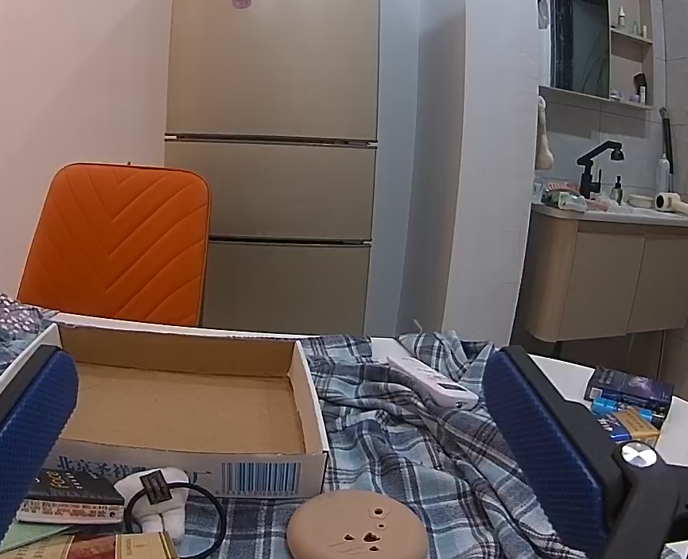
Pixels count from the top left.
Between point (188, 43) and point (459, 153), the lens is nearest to point (188, 43).
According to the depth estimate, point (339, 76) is 1085 mm from the camera.
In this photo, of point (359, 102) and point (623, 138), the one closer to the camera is point (359, 102).
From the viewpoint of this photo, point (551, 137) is 1706 mm away.
